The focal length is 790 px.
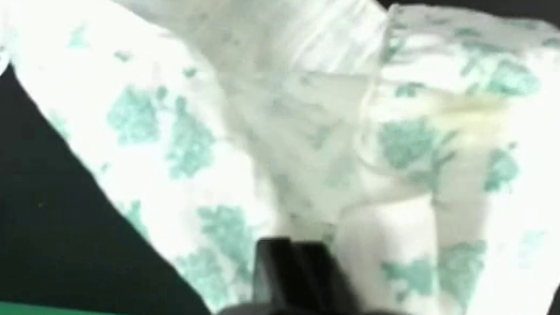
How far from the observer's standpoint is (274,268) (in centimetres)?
15.4

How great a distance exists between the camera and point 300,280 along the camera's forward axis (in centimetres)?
14.9

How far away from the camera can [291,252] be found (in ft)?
0.528

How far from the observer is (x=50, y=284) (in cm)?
55.0

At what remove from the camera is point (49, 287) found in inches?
21.75

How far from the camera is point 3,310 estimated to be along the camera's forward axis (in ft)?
1.902

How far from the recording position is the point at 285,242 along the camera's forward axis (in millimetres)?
166

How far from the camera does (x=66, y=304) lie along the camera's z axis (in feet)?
1.873

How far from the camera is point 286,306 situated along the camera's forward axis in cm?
13.8
